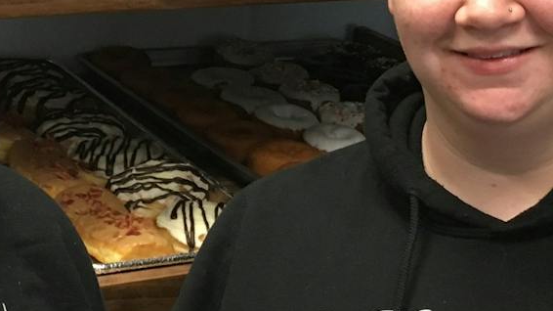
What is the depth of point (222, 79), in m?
3.020
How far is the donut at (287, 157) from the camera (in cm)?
265.8
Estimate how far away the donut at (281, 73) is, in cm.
302.3
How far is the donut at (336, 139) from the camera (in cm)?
272.7
